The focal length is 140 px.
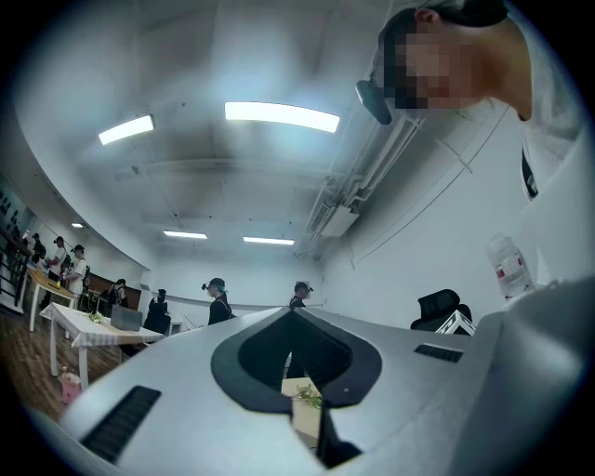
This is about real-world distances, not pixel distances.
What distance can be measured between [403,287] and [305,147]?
277.7 centimetres

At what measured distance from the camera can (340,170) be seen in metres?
2.53

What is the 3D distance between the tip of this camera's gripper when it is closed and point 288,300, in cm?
446.0

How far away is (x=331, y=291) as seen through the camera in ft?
12.74

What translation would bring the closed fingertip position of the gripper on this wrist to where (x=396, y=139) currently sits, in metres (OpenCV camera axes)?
(1.302, -1.307, 1.227)

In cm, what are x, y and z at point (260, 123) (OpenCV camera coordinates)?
(-52.2, -176.7, 177.1)

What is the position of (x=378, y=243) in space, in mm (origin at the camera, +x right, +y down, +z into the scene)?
(1573, 111, 2370)

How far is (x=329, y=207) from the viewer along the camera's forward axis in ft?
8.24

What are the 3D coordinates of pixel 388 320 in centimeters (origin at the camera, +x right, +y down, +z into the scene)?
(157.5, 140.3, 188.3)

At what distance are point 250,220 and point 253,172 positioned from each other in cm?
146.9

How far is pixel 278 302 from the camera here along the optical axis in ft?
13.27

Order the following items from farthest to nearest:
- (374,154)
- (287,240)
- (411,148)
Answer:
(287,240)
(374,154)
(411,148)

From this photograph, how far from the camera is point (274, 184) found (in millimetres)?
2735

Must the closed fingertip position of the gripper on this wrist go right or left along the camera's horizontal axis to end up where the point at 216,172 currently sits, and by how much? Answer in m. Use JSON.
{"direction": "left", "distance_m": 1.459}

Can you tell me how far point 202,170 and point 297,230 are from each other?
2.78 m

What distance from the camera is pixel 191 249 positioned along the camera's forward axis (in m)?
4.14

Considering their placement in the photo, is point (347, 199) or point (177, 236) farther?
point (177, 236)

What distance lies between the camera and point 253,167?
235.7 centimetres

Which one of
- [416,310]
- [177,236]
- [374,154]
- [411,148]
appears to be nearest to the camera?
[416,310]

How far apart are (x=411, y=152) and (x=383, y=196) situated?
920 mm

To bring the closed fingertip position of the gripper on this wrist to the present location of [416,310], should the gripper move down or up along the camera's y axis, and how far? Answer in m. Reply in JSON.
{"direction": "down", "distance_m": 0.977}

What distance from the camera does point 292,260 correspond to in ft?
15.57

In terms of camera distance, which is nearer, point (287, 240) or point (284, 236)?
point (287, 240)

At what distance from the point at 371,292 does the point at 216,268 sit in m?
4.36

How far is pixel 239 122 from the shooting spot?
171.7 centimetres

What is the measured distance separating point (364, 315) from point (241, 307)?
11.138 feet

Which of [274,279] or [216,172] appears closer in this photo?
[216,172]
